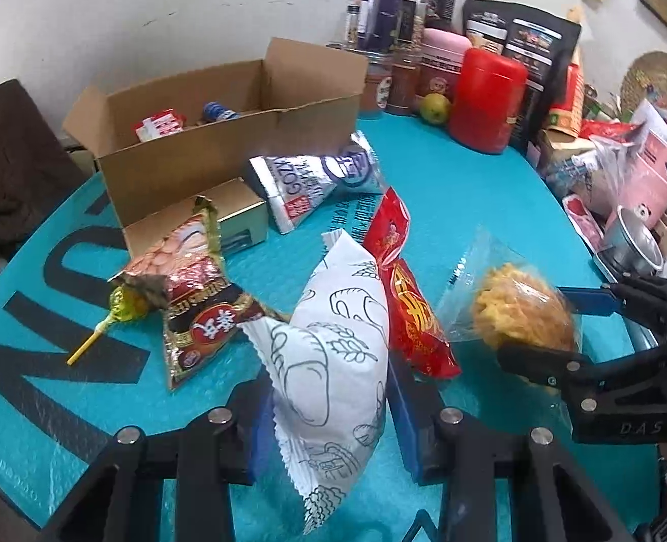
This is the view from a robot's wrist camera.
Looking at the red canister at <486, 99> and the green apple at <435, 108>, what sits nearer the lens is the red canister.
The silver-blue packet at <313, 180> is at a depth of 24.3 cm.
Along the depth axis, the teal table mat at <461, 196> lies beyond the red-brown peanut bag at <191, 287> by 16.8 cm.
For the spot at pixel <323, 202> versus the open cardboard box at <212, 134>, closer to the camera is the open cardboard box at <212, 134>.
Measured from the camera, the yellow lollipop at <115, 318> is 16.5 cm away.
